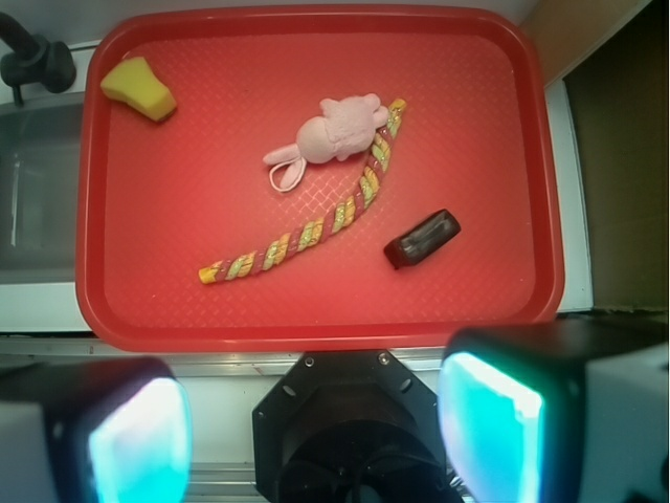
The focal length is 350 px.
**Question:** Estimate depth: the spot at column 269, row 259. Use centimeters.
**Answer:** 28.4

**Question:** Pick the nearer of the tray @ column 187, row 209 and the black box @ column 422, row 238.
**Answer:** black box

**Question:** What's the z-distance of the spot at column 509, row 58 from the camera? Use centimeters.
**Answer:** 31.0

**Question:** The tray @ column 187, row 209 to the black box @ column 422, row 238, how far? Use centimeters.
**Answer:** 19.6

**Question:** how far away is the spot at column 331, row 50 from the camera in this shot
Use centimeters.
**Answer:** 30.9

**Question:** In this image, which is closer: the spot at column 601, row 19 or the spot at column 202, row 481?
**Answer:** spot at column 601, row 19

